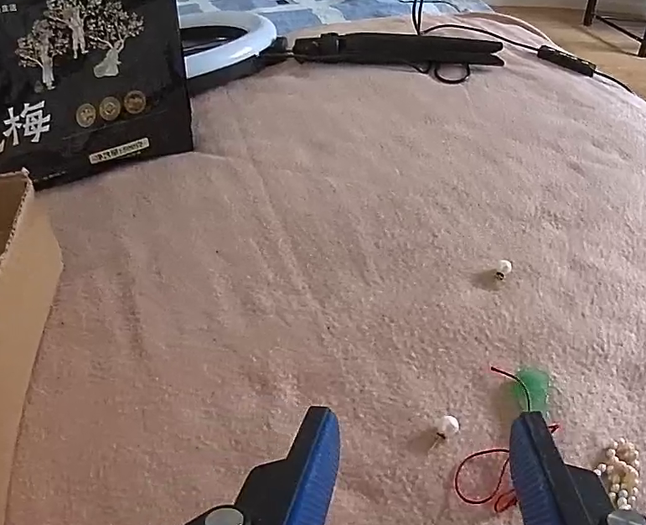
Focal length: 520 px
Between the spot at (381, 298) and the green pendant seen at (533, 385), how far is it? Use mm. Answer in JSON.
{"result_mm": 88}
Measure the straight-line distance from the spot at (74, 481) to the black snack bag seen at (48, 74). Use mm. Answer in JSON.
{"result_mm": 274}
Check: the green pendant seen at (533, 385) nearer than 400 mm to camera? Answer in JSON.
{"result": true}
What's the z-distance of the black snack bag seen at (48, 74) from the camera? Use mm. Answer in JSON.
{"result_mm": 319}
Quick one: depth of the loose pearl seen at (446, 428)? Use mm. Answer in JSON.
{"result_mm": 203}
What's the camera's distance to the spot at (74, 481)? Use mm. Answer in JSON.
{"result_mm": 193}
